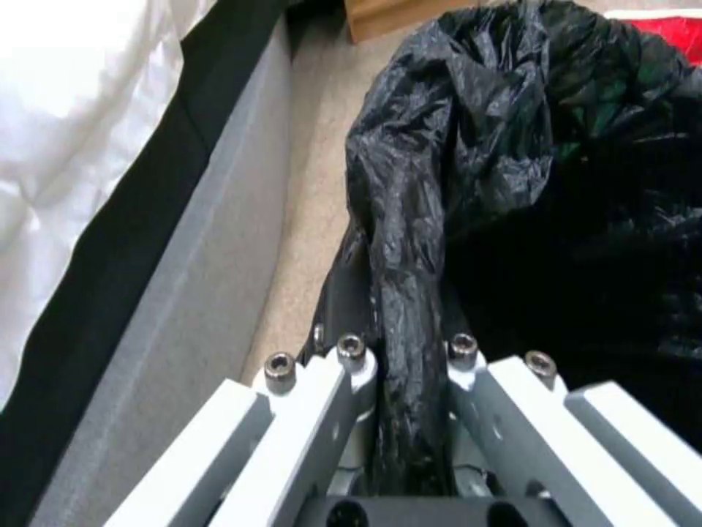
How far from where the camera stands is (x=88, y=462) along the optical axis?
310 mm

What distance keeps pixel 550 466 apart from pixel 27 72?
335 millimetres

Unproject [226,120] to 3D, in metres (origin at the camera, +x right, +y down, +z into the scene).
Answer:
(-0.202, -0.176, 0.581)

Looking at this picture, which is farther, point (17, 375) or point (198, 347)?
point (198, 347)

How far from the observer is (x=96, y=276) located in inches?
13.26

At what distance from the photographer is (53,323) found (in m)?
0.29

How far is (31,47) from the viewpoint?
0.24 meters

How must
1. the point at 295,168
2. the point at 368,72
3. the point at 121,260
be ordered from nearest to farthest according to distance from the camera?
the point at 121,260 < the point at 295,168 < the point at 368,72

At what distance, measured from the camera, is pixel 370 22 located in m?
1.04

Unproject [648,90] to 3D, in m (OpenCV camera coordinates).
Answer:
(0.127, -0.055, 0.150)

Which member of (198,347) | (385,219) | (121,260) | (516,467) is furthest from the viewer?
(198,347)

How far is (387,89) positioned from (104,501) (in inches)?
14.53

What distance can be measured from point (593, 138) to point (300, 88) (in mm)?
941

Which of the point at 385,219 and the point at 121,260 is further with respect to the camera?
the point at 121,260

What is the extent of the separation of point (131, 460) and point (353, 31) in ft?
3.25

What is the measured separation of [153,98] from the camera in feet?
1.18

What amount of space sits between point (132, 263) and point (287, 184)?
408mm

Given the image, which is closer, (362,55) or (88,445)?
(88,445)

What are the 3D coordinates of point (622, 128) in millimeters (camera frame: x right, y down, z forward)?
(120, -45, 155)

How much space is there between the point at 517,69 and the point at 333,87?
87.9 centimetres

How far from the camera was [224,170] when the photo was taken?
0.52m

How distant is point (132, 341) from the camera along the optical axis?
1.200ft

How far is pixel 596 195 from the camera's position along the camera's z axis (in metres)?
0.17
